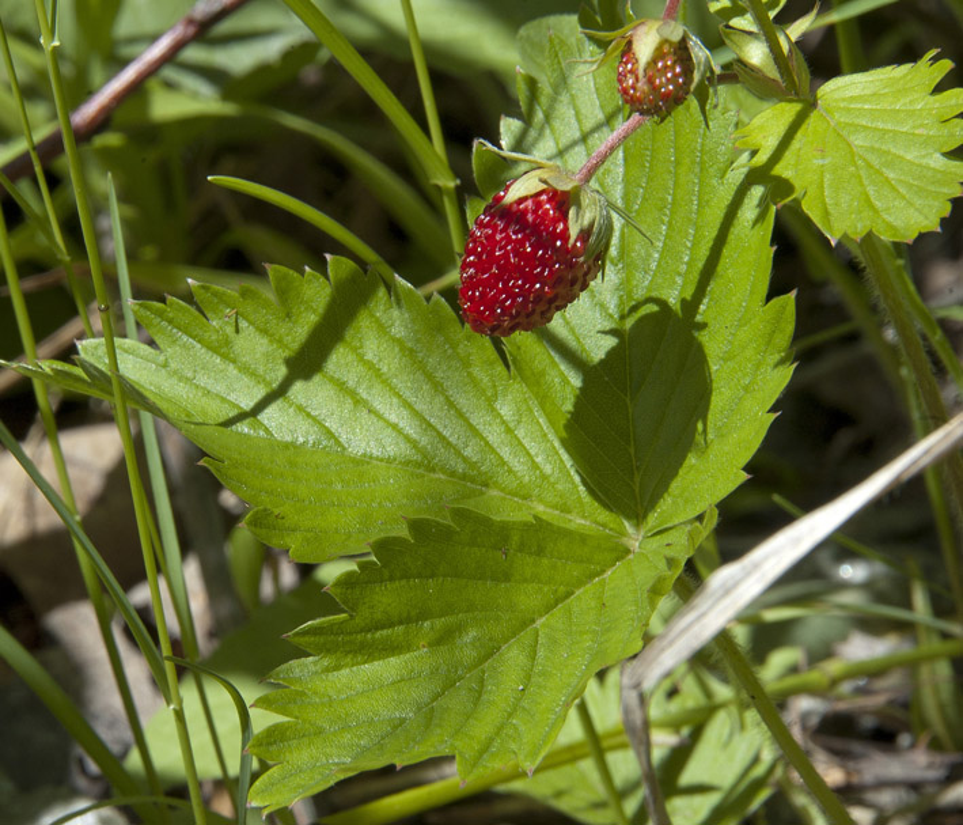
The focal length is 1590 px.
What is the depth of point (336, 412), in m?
0.146
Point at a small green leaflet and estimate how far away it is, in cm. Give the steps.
Position in the image: (459, 648)
Opposite edges: (251, 746), (687, 530)
Span in pixels = √((687 − 251)² + (746 − 530)²) = 487 px
Actual span ≈ 4.1 cm
Distance = focal length × actual span / span in pixels = 1590 × 4.1 / 487 = 13.4 cm
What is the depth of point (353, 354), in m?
0.146
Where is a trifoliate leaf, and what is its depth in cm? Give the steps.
Position in the image: (485, 442)
Opposite edges: (257, 795), (730, 121)
Span in pixels = √((730 − 257)² + (795 − 121)²) = 823 px
Actual span ≈ 7.4 cm
Distance = focal length × actual span / span in pixels = 1590 × 7.4 / 823 = 14.3 cm
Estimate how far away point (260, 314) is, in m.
0.144
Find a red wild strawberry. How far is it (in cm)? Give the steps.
Position in the image: (531, 252)
Opposite edges: (473, 329), (583, 186)
Span in pixels = √((583 − 473)² + (329 − 186)²) = 180 px
Actual span ≈ 1.5 cm
Distance = focal length × actual span / span in pixels = 1590 × 1.5 / 180 = 13.2 cm
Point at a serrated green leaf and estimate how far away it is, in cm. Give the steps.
Position in the image: (345, 411)
Opposite edges: (80, 345), (618, 521)
Span in pixels = √((618 − 80)² + (521 − 345)²) = 566 px
Actual span ≈ 5.2 cm
Distance = focal length × actual span / span in pixels = 1590 × 5.2 / 566 = 14.6 cm
